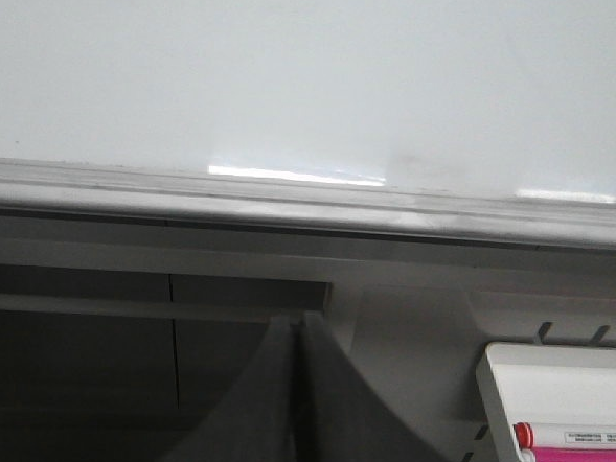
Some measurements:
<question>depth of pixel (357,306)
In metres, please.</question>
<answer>0.326 m</answer>
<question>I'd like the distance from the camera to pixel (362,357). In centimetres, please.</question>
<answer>37.0 cm</answer>
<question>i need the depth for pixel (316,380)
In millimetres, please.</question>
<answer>85 mm</answer>
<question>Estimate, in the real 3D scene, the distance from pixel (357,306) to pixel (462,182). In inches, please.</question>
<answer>4.6 in</answer>
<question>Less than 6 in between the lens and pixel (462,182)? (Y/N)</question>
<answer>N</answer>
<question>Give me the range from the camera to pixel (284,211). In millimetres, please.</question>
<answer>233 mm</answer>
